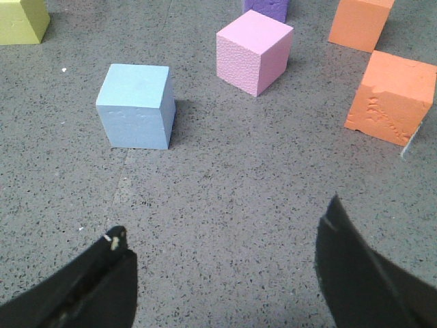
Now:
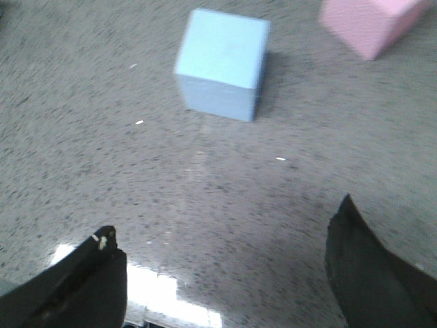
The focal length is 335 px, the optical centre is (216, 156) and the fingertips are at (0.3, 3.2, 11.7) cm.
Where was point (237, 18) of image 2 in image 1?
[146, 66]
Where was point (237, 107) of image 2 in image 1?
[153, 133]
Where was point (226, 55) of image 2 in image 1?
[138, 89]
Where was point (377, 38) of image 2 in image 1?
[257, 76]
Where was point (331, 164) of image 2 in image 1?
[237, 169]
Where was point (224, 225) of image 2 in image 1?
[149, 232]
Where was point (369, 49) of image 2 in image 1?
[254, 87]
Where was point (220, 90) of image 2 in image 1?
[135, 116]
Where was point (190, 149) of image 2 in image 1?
[116, 177]
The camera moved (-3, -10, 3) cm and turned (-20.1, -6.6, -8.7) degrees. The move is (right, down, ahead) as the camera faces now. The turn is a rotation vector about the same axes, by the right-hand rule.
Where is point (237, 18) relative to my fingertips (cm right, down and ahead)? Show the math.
In image 1: (146, 66)
Lens distortion: small
With the camera's turn undone = (146, 66) rotated by (20.1, 6.6, 8.7) degrees = (203, -85)
Disparity in y = -85 - 18 = -103 px
Pixels from centre = -85 - 156 = -241 px
Depth = (focal length × move down - pixels from centre × move ahead) / disparity = (335 × (-10) - (-241) × 3) / (-103) = (-3350 - (-723)) / (-103) = -2627 / (-103) = 25.5 cm
Right of the camera = (x - centre x) × depth / focal length = (237 - 216) × 25.5 / 335 = 1.6 cm
Down from the camera = (y - centre y) × depth / focal length = (18 - 156) × 25.5 / 335 = -10.5 cm
From the fingertips = (right, down, depth) - fingertips = (1.6, -10.5, 25.5) - (0.3, 3.2, 11.7) = (1.3, -13.7, 13.8) cm
Would closing now pinch that exact spot? no
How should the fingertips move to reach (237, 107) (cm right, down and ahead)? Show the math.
In image 1: (153, 133)
Lens distortion: small
With the camera's turn undone = (153, 133) rotated by (20.1, 6.6, 8.7) degrees = (202, 1)
Disparity in y = 1 - 107 = -106 px
Pixels from centre = 1 - 156 = -155 px
Depth = (focal length × move down - pixels from centre × move ahead) / disparity = (335 × (-10) - (-155) × 3) / (-106) = (-3350 - (-465)) / (-106) = -2885 / (-106) = 27.2 cm
Right of the camera = (x - centre x) × depth / focal length = (237 - 216) × 27.2 / 335 = 1.7 cm
Down from the camera = (y - centre y) × depth / focal length = (107 - 156) × 27.2 / 335 = -4.0 cm
From the fingertips = (right, down, depth) - fingertips = (1.7, -4.0, 27.2) - (0.3, 3.2, 11.7) = (1.4, -7.2, 15.5) cm
Would closing now pinch that exact spot? no
